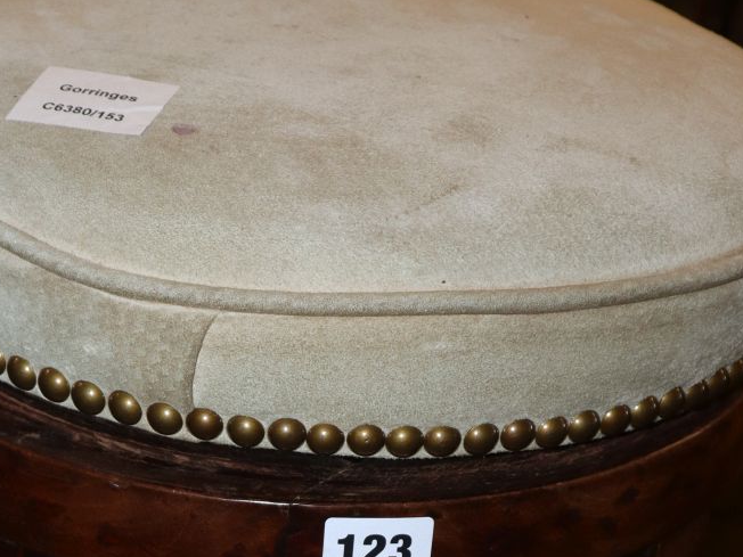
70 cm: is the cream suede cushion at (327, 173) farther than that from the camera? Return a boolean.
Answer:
true
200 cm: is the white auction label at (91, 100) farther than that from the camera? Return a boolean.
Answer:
false
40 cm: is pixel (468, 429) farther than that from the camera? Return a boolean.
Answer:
true
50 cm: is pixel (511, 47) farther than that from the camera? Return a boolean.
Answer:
true
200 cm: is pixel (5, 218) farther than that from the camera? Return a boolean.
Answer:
false
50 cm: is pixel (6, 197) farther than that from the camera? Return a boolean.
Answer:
true
